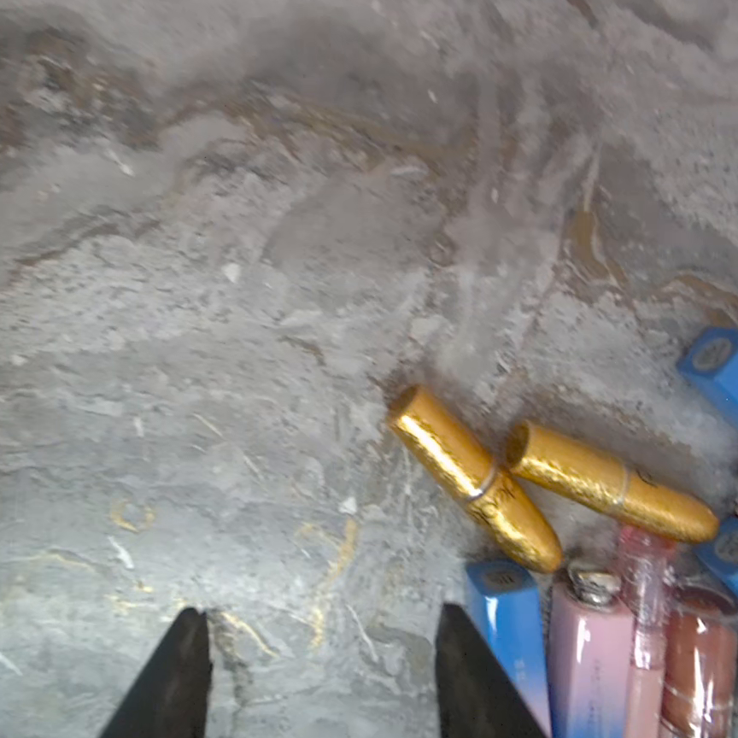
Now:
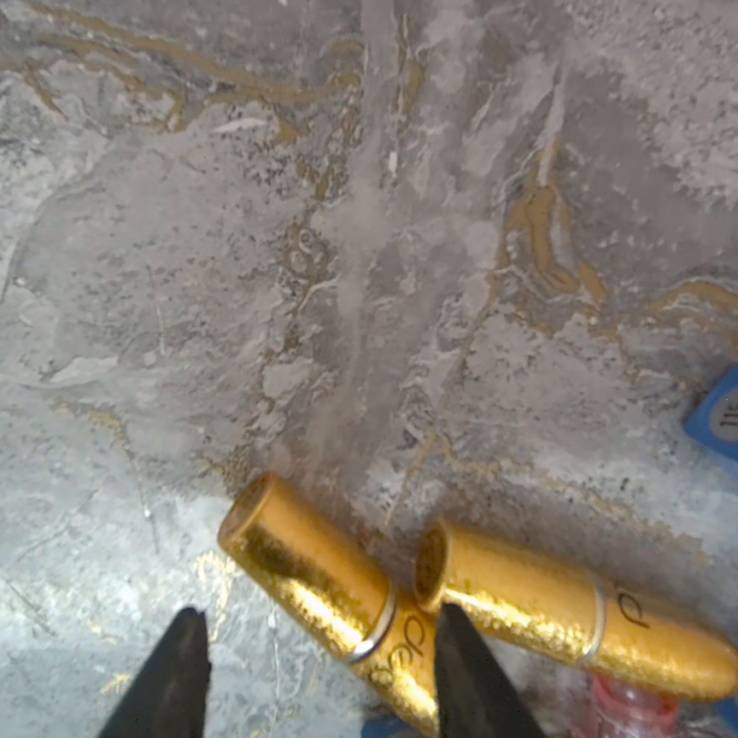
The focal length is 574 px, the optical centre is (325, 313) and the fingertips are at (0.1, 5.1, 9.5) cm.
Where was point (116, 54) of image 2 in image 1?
[334, 127]
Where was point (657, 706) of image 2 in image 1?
[662, 545]
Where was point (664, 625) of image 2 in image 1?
[667, 490]
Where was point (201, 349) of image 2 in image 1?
[373, 307]
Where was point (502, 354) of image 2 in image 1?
[560, 316]
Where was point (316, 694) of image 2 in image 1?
[434, 543]
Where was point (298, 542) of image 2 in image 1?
[434, 427]
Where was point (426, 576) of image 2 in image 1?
[514, 453]
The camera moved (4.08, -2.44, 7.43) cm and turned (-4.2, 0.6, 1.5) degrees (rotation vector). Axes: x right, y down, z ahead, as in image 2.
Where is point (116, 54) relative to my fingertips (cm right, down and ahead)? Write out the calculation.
In image 1: (334, 127)
Lens distortion: small
With the camera's turn undone = (334, 127) rotated by (4.2, -0.6, -1.5) degrees = (323, 79)
Parallax in x = 323 - 116 = 207 px
Pixels from centre = 323 - 325 = -2 px
Depth = (focal length × move right - pixels from centre × move ahead) / parallax = (574 × 4.08 - (-2) × 7.43) / 207 = (2341.92 - (-14.86)) / 207 = 2356.78 / 207 = 11.4 cm
Right of the camera ≈ -4.1 cm
Down from the camera ≈ -4.8 cm
From the fingertips = (right, down, depth) - fingertips = (-4.1, -4.8, 11.4) - (0.1, 5.1, 9.5) = (-4.2, -9.9, 1.9) cm
Between the fingers? no
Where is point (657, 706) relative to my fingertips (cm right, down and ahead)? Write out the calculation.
In image 1: (662, 545)
Lens distortion: small
With the camera's turn undone = (662, 545) rotated by (4.2, -0.6, -1.5) degrees = (651, 488)
Parallax in y = 488 - 706 = -218 px
Pixels from centre = 488 - 313 = 175 px
Depth = (focal length × move down - pixels from centre × move ahead) / parallax = (574 × (-2.44) - 175 × 7.43) / (-218) = (-1400.56 - 1300.25) / (-218) = -2700.81 / (-218) = 12.4 cm
Right of the camera ≈ 7.2 cm
Down from the camera ≈ 8.0 cm
From the fingertips = (right, down, depth) - fingertips = (7.2, 8.0, 12.4) - (0.1, 5.1, 9.5) = (7.1, 2.9, 2.9) cm
Between the fingers? no
